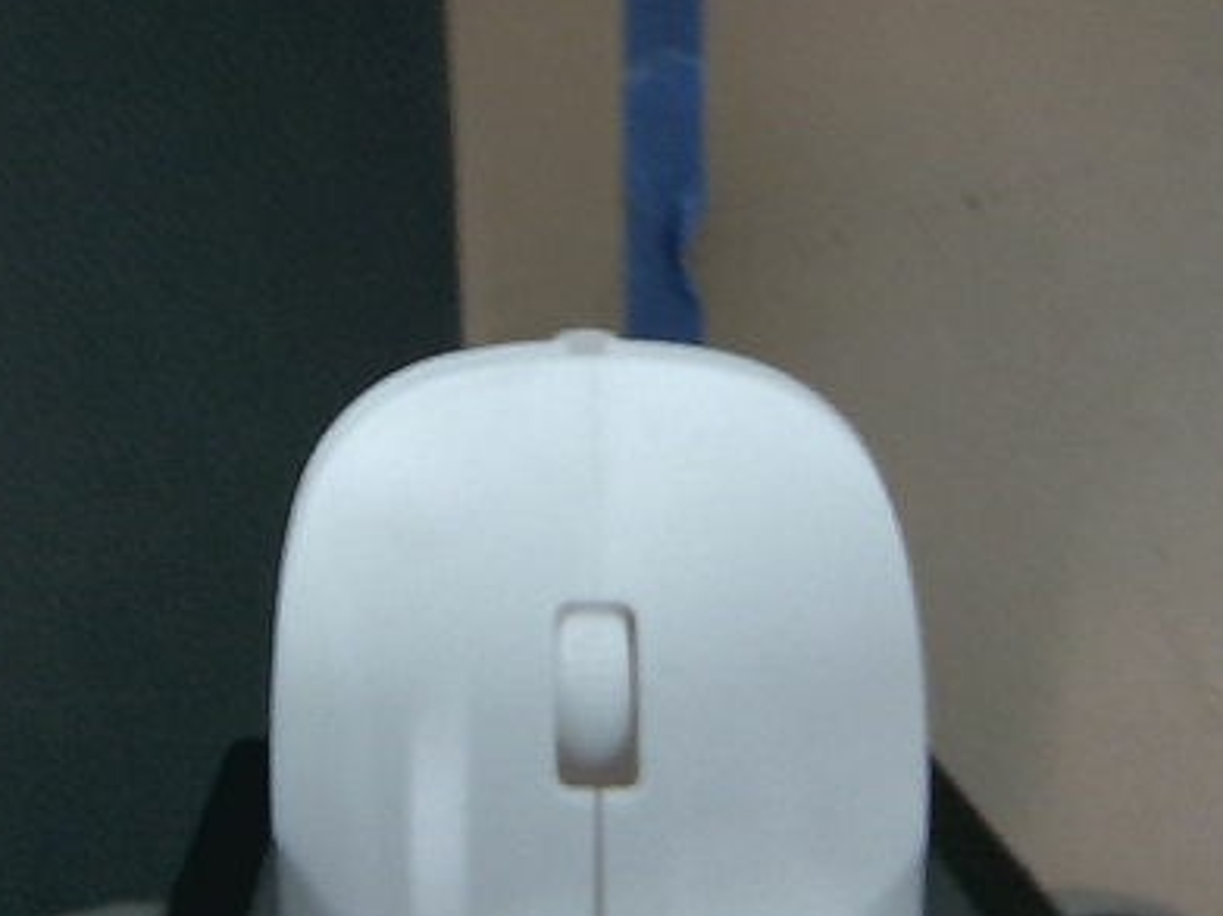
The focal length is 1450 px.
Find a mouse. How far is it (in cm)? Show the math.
Location: (602, 673)
Opposite edges: (273, 683), (921, 683)
Size in the image = 921 − 273 = 648 px
Physical size ≈ 5.7 cm
Depth = focal length × physical size ÷ size in the image = 1450 × 5.7 ÷ 648 = 12.8 cm
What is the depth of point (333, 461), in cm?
12.8
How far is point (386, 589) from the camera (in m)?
0.126
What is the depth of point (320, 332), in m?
0.184
